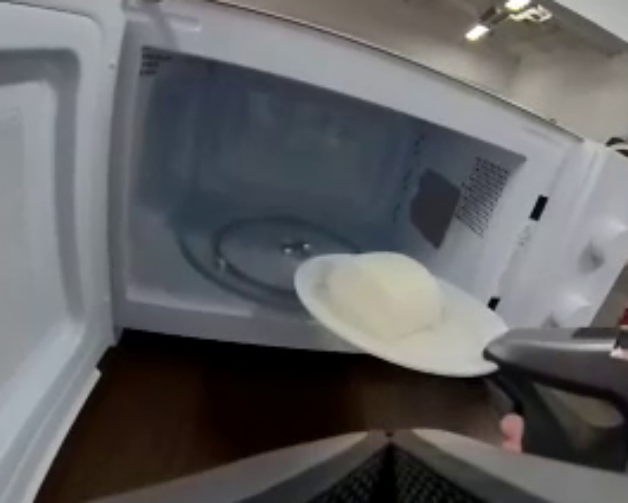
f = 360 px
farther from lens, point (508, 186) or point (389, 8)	point (389, 8)
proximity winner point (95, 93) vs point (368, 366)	point (95, 93)
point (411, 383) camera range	31.1 centimeters
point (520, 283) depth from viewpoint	27.7 centimeters
